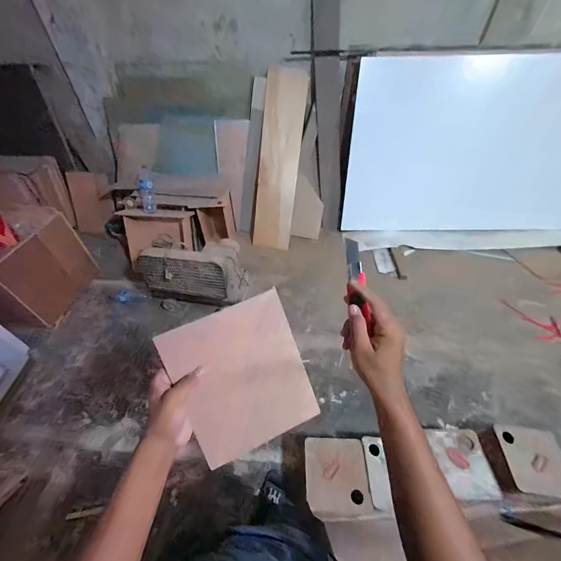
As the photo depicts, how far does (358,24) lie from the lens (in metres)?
1.834

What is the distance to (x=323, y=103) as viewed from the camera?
7.284ft

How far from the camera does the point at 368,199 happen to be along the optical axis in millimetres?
2491

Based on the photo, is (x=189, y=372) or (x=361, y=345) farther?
(x=189, y=372)

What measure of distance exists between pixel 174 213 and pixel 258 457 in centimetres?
177.1

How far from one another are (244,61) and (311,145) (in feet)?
2.651

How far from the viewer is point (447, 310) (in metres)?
1.983

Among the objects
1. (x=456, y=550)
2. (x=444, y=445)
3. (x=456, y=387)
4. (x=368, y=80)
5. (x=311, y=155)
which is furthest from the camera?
(x=311, y=155)

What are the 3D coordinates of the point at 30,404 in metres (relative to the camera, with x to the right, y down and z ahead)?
(-1.582, 0.785, 1.674)

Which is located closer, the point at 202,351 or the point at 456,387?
the point at 202,351

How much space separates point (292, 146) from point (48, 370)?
2444mm

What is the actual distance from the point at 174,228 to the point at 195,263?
2.477 feet

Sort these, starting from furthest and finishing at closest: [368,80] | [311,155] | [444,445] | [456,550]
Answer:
[311,155] > [368,80] > [444,445] > [456,550]

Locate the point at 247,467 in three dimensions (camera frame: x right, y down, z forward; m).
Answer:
(-0.176, 0.974, 1.416)

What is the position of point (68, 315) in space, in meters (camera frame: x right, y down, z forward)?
(-1.662, 0.276, 2.072)

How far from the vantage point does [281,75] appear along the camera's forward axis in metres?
2.098

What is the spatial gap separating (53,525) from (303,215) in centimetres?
250.2

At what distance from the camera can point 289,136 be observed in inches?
88.01

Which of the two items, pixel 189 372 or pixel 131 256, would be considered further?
pixel 131 256

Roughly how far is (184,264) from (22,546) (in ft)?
5.356

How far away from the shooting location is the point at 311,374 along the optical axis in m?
1.763

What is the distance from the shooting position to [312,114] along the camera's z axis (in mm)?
2266

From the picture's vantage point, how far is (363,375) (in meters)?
0.368
